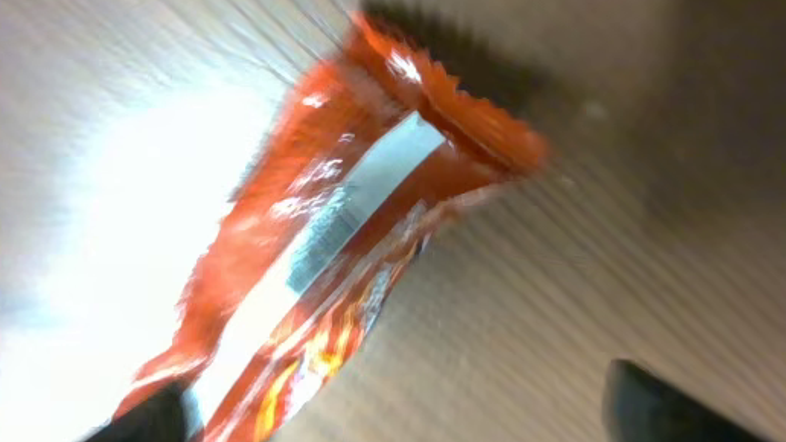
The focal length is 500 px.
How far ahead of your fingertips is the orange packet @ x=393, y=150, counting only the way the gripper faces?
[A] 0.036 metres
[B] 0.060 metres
A

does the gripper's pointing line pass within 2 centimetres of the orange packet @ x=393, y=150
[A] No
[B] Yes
A

